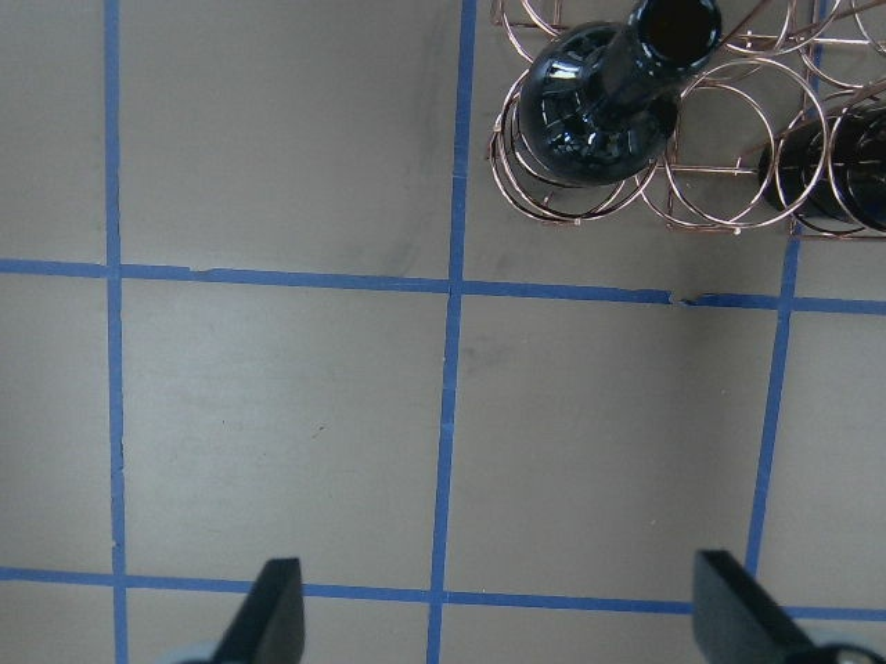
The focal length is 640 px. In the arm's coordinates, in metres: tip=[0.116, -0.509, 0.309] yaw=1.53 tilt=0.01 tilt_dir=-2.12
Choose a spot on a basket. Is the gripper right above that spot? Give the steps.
Basket: pixel (720, 154)
Spot straight below the gripper: (469, 375)
Gap right in the picture ≈ 0.176 m
Gap up in the picture ≈ 0.154 m
Picture right, in the arm's axes = (cos(yaw), sin(yaw)) = (cos(1.53), sin(1.53)) = (0.041, 0.999)
Picture up, in the arm's axes = (-sin(yaw), cos(yaw)) = (-0.999, 0.041)
Move = gap right × picture right + gap up × picture up = 0.176 × (0.041, 0.999) + 0.154 × (-0.999, 0.041) = (-0.147, 0.182) m
Target = tip + move = (0.116, -0.509) + (-0.147, 0.182) = (-0.031, -0.327) m
Length of the move = √((-0.147)² + 0.182²) = 0.234 m
Lined up (within 0.02 m)? 0.234 ≥ 0.02, so no
